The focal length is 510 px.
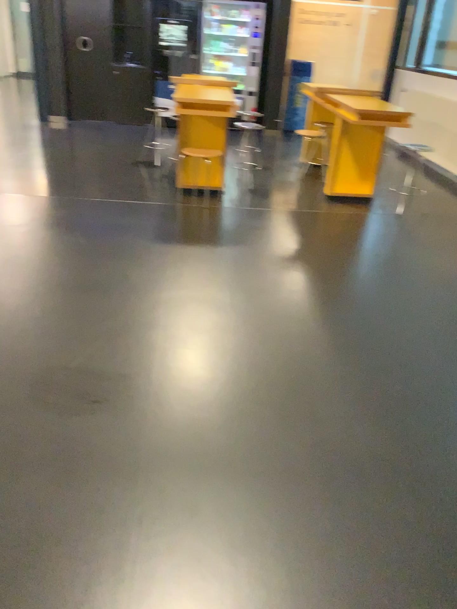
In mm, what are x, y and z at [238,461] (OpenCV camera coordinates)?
(38, 596, 1840)

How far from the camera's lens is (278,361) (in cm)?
245

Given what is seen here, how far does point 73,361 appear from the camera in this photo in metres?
2.33

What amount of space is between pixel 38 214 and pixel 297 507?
3.26m

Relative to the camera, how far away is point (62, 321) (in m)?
2.63

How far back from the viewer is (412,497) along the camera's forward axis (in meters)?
1.75

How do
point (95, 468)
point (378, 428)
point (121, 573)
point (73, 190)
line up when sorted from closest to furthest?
1. point (121, 573)
2. point (95, 468)
3. point (378, 428)
4. point (73, 190)

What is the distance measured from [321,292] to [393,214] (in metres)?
1.94

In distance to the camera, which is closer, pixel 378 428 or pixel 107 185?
pixel 378 428

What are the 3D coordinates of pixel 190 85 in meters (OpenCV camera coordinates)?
(-0.33, -1.90, 4.52)

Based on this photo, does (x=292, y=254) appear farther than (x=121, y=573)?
Yes

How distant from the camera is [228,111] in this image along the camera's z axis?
4.59 meters

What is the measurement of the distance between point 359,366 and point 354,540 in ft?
3.27

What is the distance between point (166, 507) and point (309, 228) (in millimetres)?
2974

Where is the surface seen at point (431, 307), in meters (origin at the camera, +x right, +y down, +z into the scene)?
(1.24, 0.05, 3.08)

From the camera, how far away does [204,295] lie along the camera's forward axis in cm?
300

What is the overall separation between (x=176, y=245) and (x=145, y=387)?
5.48ft

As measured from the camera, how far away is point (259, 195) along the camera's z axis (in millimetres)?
4918

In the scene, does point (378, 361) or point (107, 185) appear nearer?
point (378, 361)

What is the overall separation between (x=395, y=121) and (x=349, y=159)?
55cm

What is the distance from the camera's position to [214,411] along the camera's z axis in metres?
2.08

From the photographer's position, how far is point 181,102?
458 cm

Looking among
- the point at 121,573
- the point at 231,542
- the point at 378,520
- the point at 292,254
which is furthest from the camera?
the point at 292,254
